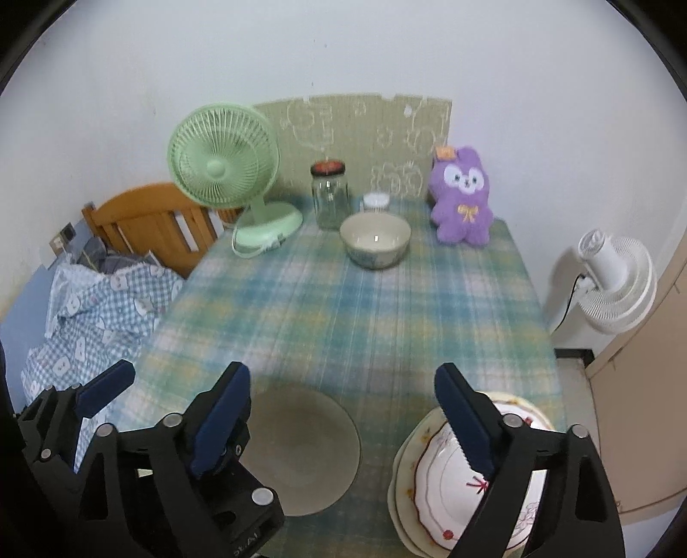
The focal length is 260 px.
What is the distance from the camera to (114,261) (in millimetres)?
813

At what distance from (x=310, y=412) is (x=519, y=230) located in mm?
704

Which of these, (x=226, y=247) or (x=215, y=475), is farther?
(x=226, y=247)

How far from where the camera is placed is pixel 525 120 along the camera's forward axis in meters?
0.390

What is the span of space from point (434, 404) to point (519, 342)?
17.9cm

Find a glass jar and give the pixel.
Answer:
(329, 198)

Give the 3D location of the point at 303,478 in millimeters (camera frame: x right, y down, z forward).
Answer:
(-35, 170, 198)

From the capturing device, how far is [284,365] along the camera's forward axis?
1.182ft

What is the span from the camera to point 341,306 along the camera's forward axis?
42.5 cm

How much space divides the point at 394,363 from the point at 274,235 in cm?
37.5

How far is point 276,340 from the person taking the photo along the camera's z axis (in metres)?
0.389

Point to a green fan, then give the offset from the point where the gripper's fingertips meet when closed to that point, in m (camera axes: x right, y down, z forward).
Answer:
(223,172), offset (-0.200, -0.242, 0.253)

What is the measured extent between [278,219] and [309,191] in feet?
0.457

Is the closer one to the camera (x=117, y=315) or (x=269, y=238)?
(x=269, y=238)

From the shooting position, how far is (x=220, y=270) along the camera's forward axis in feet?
1.684

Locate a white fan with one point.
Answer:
(614, 288)

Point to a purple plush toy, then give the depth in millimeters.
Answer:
(462,202), 468 millimeters

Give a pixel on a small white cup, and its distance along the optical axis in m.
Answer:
(376,201), 0.512 m

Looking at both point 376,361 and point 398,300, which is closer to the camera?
point 376,361

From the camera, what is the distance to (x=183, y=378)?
34.7 cm

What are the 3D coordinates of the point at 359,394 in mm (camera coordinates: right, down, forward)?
(23, 130, 324)

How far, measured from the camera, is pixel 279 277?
0.483m
